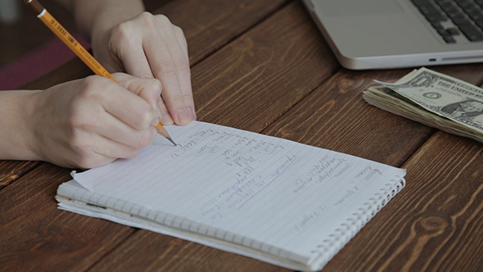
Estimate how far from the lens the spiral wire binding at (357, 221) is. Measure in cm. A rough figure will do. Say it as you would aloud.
Sixty centimetres
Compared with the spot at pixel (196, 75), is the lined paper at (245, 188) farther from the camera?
Nope
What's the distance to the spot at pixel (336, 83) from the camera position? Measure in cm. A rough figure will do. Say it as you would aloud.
Seventy-nine centimetres
